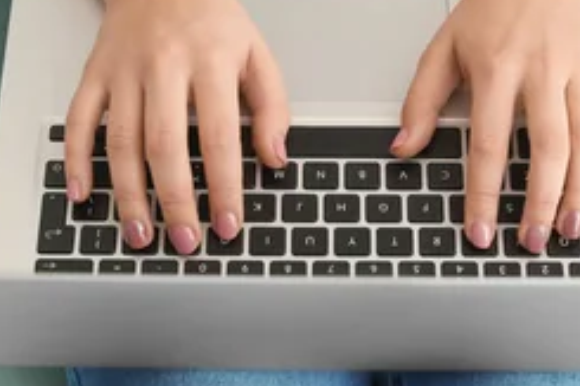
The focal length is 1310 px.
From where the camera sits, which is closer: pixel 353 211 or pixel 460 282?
pixel 460 282

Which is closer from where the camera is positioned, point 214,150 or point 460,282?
point 460,282

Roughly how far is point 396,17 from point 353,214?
0.46 feet

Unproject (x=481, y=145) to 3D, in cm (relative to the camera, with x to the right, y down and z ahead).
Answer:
(10, -3, 70)

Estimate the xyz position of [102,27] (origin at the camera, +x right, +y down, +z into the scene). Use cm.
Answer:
(-11, -10, 76)

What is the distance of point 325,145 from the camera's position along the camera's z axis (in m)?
0.74

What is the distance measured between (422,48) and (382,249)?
0.46 ft

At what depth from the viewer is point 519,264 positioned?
699 millimetres

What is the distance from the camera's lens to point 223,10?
74cm

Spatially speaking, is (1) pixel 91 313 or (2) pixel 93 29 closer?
(1) pixel 91 313

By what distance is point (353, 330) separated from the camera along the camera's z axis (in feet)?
2.13

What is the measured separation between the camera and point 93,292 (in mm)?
579

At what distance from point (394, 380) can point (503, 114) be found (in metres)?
0.19

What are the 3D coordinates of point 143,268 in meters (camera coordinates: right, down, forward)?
(-0.08, 0.04, 0.71)

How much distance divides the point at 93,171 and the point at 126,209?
0.05 m

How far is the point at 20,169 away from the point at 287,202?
15 centimetres

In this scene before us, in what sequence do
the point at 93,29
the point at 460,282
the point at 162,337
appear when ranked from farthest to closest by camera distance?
the point at 93,29
the point at 162,337
the point at 460,282

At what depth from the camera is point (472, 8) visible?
2.44 ft

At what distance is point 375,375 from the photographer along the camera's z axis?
82 centimetres

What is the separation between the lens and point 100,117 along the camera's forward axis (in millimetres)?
739

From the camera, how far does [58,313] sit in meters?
0.62

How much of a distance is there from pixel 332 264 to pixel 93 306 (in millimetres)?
150

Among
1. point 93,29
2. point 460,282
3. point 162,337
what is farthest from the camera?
point 93,29
